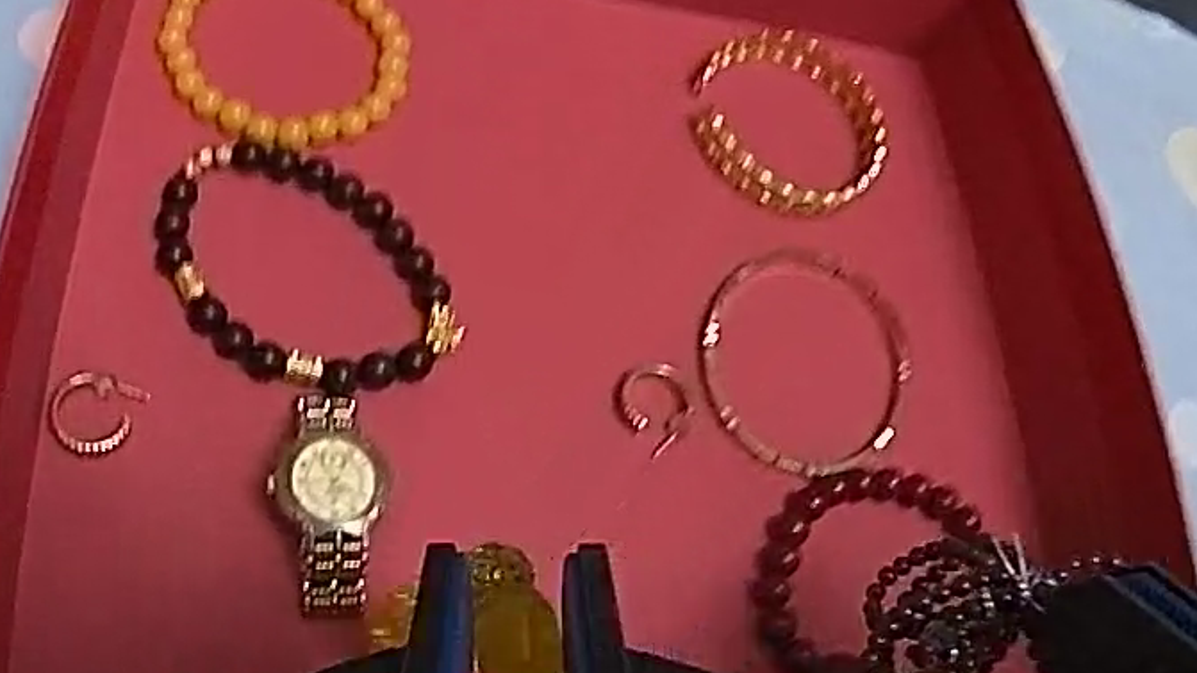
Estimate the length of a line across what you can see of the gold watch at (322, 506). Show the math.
True span: about 2.0 cm
Endpoints: (273, 506), (382, 506)
Apparent span = 382 - 273 = 109 px
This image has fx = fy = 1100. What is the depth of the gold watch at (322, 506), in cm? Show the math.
Depth = focal length * true span / apparent span = 1100 * 2.0 / 109 = 20.2 cm
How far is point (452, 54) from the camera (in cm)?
27.8
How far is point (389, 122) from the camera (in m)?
0.263
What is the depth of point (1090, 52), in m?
0.363
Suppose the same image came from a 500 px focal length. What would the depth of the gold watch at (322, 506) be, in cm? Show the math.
Depth = focal length * true span / apparent span = 500 * 2.0 / 109 = 9.2 cm
